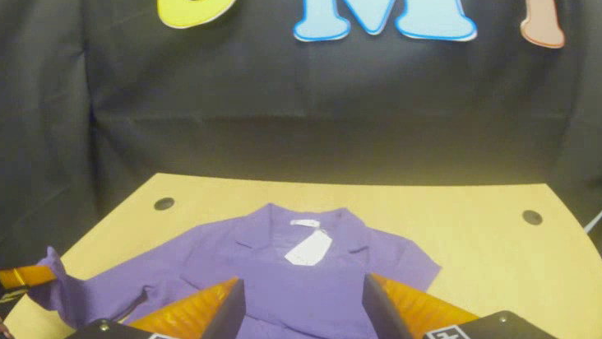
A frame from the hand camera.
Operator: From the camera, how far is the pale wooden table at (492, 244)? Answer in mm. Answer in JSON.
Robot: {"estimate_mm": 340}
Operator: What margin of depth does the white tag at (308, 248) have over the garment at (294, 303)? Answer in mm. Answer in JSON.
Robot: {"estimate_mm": 137}
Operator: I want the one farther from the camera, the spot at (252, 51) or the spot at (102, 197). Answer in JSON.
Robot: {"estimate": "spot at (102, 197)"}
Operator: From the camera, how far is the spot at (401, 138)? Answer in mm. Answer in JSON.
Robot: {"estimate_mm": 505}
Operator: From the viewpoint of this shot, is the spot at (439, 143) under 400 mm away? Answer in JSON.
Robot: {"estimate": false}
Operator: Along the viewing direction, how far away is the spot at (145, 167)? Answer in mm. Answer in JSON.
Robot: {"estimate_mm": 780}
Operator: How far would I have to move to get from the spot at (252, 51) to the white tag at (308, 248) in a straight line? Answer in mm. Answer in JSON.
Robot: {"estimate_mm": 458}
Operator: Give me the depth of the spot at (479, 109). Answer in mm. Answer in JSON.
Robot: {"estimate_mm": 425}
